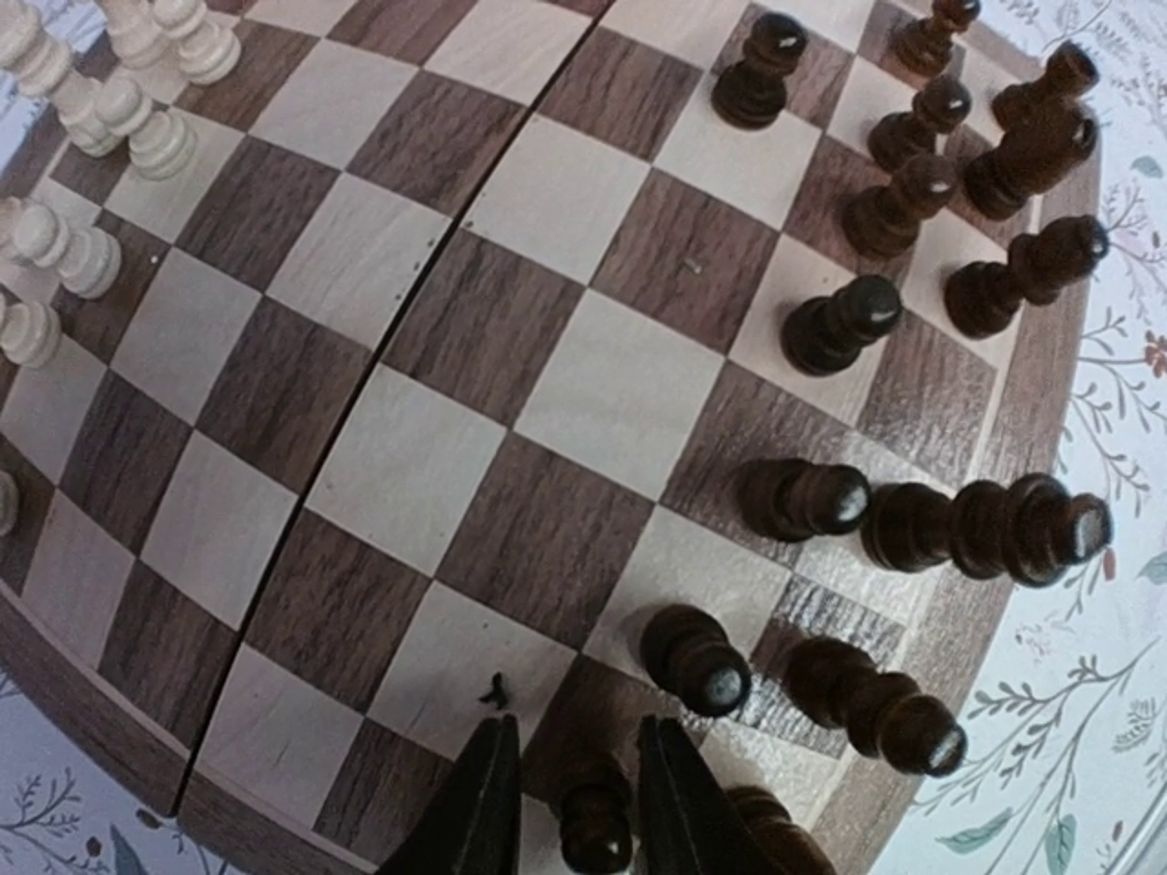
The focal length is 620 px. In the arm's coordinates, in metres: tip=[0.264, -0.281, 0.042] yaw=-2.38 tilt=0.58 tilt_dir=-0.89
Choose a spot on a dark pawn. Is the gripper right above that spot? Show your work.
Dark pawn: at (690, 660)
Where the gripper would land: (577, 719)
Offset right in the picture ≈ 0.015 m
Offset up in the picture ≈ 0.016 m
Picture right, in the arm's axes = (cos(yaw), sin(yaw)) = (cos(-2.38), sin(-2.38)) = (-0.724, -0.690)
Picture up, in the arm's axes = (-sin(yaw), cos(yaw)) = (0.690, -0.724)
Move = offset right × picture right + offset up × picture up = 0.015 × (-0.724, -0.690) + 0.016 × (0.690, -0.724) = (0.000, -0.022) m
New position = tip + move = (0.264, -0.281) + (0.000, -0.022) = (0.264, -0.303) m
Distance to move = √(0.000² + (-0.022)²) = 0.022 m
Lined up (within 0.02 m)? 0.022 ≥ 0.02, so no
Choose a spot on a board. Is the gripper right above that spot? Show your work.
Board: at (420, 392)
Where the gripper would land: (577, 719)
Offset right in the picture ≈ -0.029 m
Offset up in the picture ≈ 0.059 m
Picture right, in the arm's axes = (cos(yaw), sin(yaw)) = (cos(-2.38), sin(-2.38)) = (-0.724, -0.690)
Picture up, in the arm's axes = (-sin(yaw), cos(yaw)) = (0.690, -0.724)
Move = offset right × picture right + offset up × picture up = -0.029 × (-0.724, -0.690) + 0.059 × (0.690, -0.724) = (0.062, -0.023) m
New position = tip + move = (0.264, -0.281) + (0.062, -0.023) = (0.326, -0.304) m
Distance to move = √(0.062² + (-0.023)²) = 0.066 m
Lined up (within 0.02 m)? 0.066 ≥ 0.02, so no
